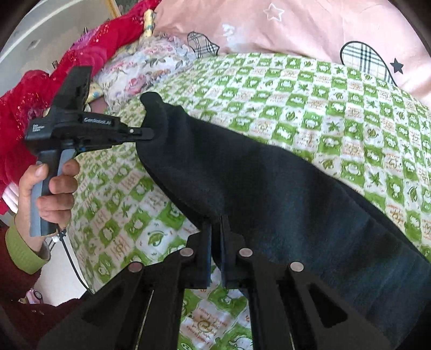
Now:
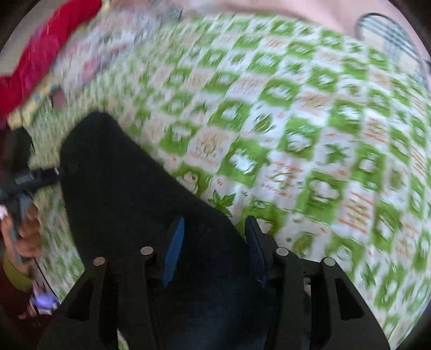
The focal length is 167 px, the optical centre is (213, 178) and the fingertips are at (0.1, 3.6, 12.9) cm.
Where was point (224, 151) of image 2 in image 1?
[272, 128]
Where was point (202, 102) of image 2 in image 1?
[251, 107]
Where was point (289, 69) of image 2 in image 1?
[301, 88]
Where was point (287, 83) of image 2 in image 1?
[300, 95]
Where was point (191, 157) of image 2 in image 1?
[253, 132]
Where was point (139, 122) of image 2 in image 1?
[207, 117]
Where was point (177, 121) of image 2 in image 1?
[237, 116]
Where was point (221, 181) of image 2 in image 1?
[274, 142]
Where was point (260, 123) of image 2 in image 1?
[289, 116]
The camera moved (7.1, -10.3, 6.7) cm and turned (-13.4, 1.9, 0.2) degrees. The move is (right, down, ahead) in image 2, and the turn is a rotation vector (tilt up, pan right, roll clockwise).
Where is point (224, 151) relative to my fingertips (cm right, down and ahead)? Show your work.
Same point in image 1: (272, 128)
Lens distortion: too large to triangulate
Depth ≈ 14.3 cm
Right of the camera = (x - centre x) × depth / focal length = (224 - 213) × 14.3 / 167 = 0.9 cm
Down from the camera = (y - centre y) × depth / focal length = (151 - 178) × 14.3 / 167 = -2.3 cm
Offset = (right, down, depth) - fingertips = (0.9, -2.3, 14.3) - (0.1, 3.6, 12.9) = (0.8, -5.9, 1.4) cm
Between the fingers? no
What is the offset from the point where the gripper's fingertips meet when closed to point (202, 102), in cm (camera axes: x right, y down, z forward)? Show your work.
Same point in image 1: (251, 107)
Lens distortion: too large to triangulate
Depth ≈ 16.8 cm
Right of the camera ≈ -1.3 cm
Down from the camera ≈ -8.2 cm
Offset = (right, down, depth) - fingertips = (-1.3, -8.2, 16.8) - (0.1, 3.6, 12.9) = (-1.4, -11.8, 3.9) cm
Between the fingers? no
